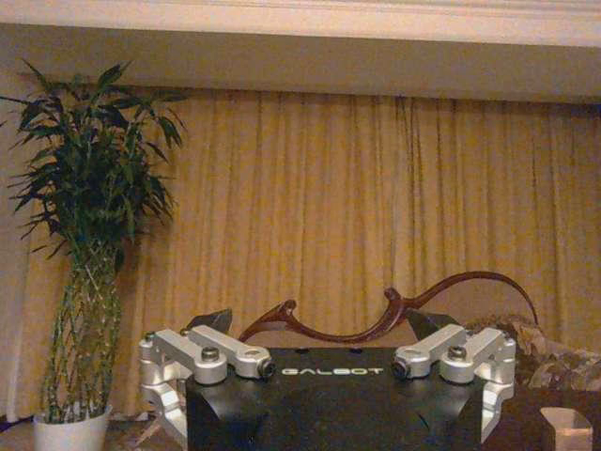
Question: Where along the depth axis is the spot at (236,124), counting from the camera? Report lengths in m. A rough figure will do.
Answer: The depth is 2.7 metres.

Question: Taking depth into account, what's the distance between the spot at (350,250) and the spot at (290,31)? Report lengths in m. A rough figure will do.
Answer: About 1.4 metres apart.

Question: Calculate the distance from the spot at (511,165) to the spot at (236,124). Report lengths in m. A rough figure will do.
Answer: I'd say 2.0 metres.

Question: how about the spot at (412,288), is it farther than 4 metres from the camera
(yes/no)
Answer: No

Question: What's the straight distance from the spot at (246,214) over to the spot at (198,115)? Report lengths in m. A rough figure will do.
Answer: That's roughly 0.8 metres.

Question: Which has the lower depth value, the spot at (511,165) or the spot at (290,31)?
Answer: The closer one is the spot at (290,31).

